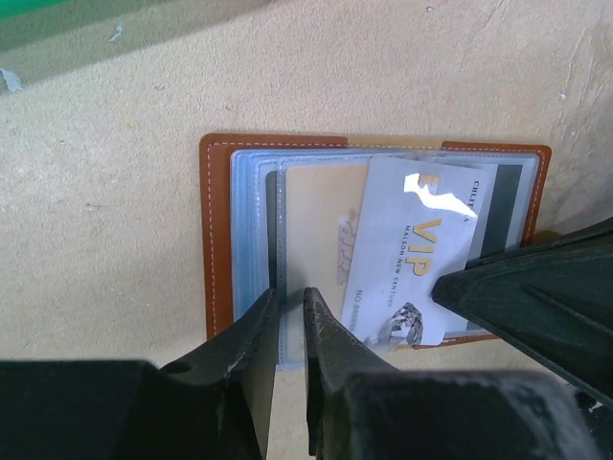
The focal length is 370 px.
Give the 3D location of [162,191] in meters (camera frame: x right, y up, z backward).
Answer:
(-0.057, 0.016, -0.142)

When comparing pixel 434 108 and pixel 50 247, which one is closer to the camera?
pixel 50 247

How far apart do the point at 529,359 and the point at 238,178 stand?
201 mm

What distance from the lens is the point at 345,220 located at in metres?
0.149

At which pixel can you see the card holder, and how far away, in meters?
[218,230], 0.143 meters

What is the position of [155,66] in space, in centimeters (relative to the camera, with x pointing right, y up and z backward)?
(-5.5, 5.8, -13.0)

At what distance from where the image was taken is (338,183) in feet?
0.471

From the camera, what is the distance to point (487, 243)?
17.7 cm

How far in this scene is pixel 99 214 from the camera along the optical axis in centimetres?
13.8

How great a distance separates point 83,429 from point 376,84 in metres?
0.150

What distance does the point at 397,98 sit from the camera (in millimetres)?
154

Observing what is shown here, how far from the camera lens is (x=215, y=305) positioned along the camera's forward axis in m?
0.157

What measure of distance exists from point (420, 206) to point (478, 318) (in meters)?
0.055

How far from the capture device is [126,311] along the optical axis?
0.151 m

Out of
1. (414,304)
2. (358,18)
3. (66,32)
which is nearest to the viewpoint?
(66,32)

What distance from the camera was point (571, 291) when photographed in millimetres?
143

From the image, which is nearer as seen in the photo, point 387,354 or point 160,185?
point 160,185

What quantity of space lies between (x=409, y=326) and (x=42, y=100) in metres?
0.168
